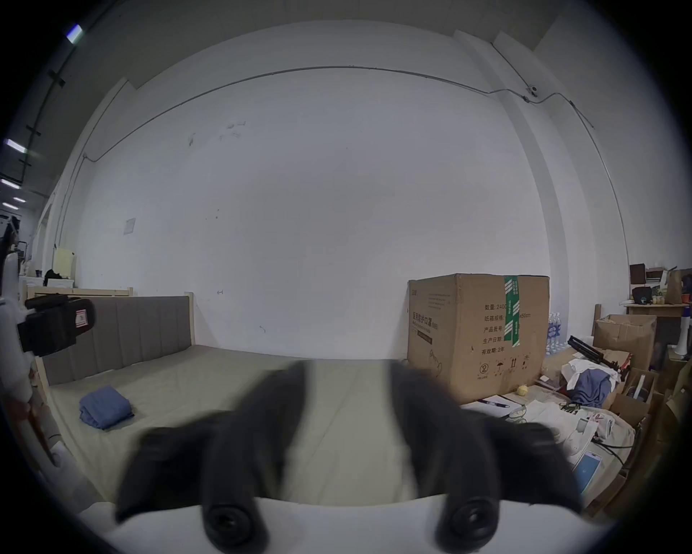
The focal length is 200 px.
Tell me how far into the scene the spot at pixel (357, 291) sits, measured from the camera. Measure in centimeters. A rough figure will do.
123 cm.
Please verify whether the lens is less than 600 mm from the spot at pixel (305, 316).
No.
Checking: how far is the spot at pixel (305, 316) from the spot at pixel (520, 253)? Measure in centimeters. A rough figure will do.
169 cm.
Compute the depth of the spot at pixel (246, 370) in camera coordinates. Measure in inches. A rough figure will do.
35 in.
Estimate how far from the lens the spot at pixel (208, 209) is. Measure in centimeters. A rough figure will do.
126 cm.
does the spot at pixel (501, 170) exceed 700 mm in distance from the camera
Yes.
